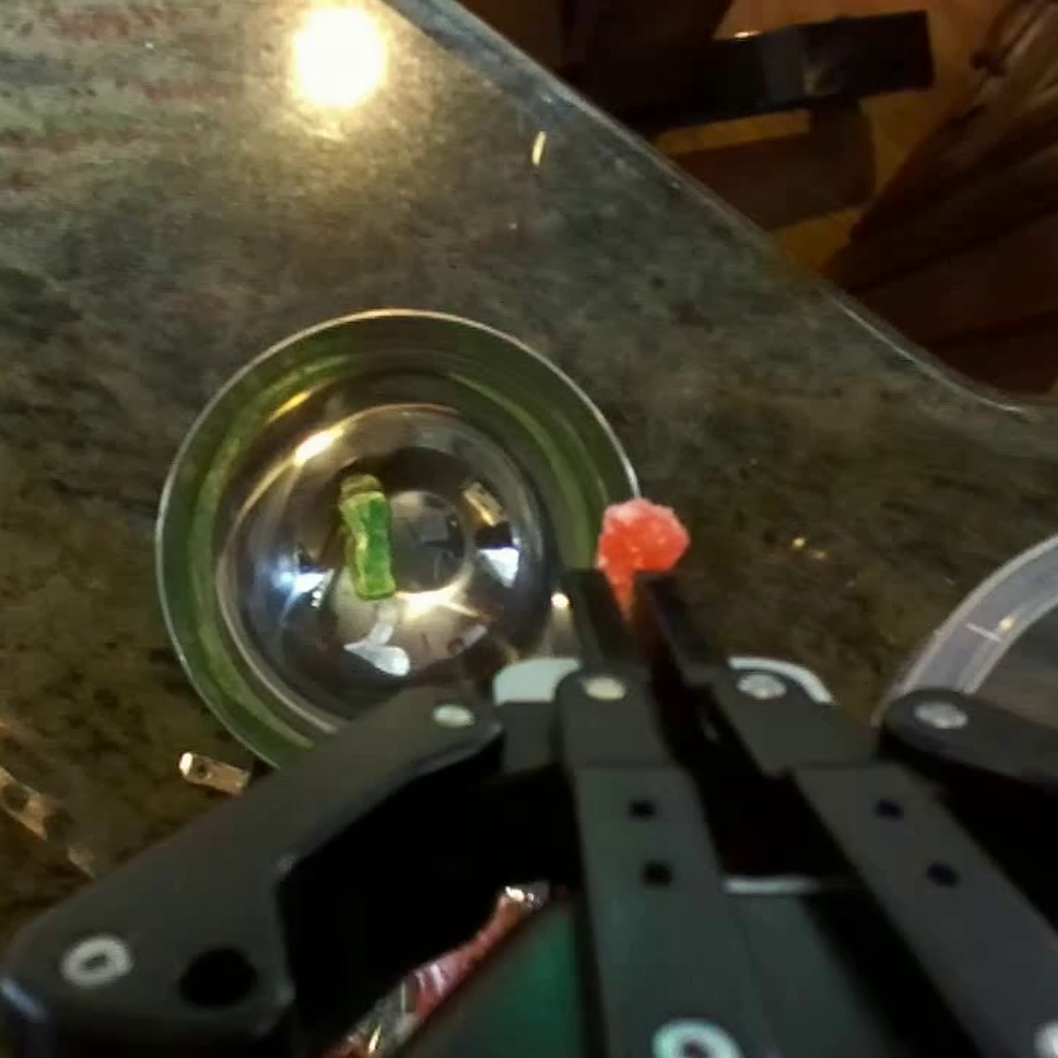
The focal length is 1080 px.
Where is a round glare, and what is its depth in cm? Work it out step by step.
Pixel: (340, 58)
Endpoints: (293, 56), (387, 56)
Size in the image = 387 − 293 = 94 px
Real size ≈ 2.8 cm
Distance from the camera = focal length × real size ÷ size in the image = 1080 × 2.8 ÷ 94 = 32.2 cm
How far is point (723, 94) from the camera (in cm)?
109.4
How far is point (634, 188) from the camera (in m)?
0.313
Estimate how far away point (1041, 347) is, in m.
0.460
